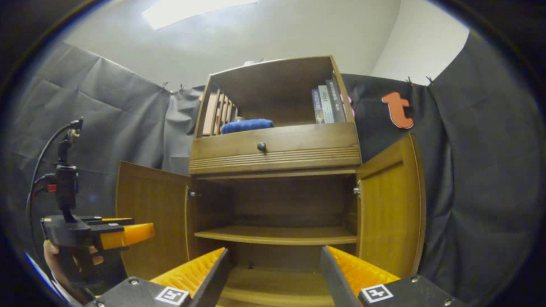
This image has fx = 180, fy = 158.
The spot at 358,275 appears at a camera distance of 8 cm.
Relative to the spot at 275,140, the spot at 388,75 is further back by 120 cm.
The camera is separated from the spot at 246,139 by 58 cm.
The spot at 171,265 and the spot at 246,139 sit about 52 cm from each other.
The spot at 171,265 sits 37 cm from the camera.
The depth at the spot at 293,87 is 94 cm.
